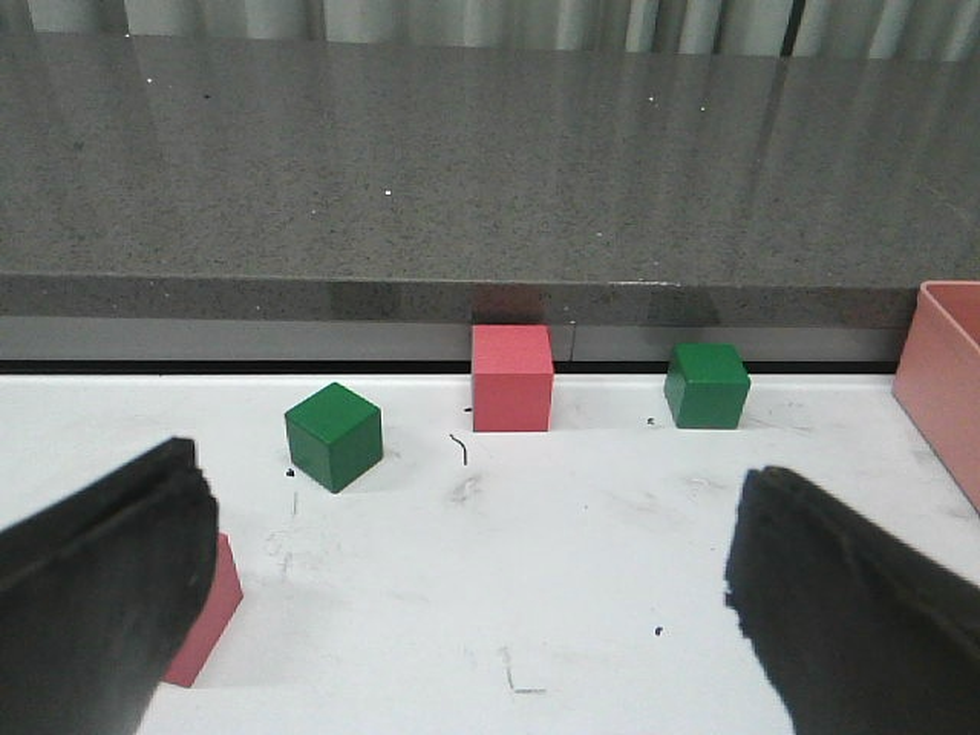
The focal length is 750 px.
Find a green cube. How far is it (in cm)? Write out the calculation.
Position in the image: (334, 427)
Edges: (295, 465), (373, 405)
Apparent span = √((373 - 295)² + (465 - 405)²) = 98 px
Physical span ≈ 7.1 cm
Depth = focal length × physical span / apparent span = 750 × 7.1 / 98 = 54.3 cm
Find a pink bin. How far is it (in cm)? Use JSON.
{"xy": [937, 378], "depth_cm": 56.7}
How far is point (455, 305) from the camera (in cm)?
59.4
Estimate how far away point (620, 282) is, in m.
0.59
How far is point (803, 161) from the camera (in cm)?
79.7
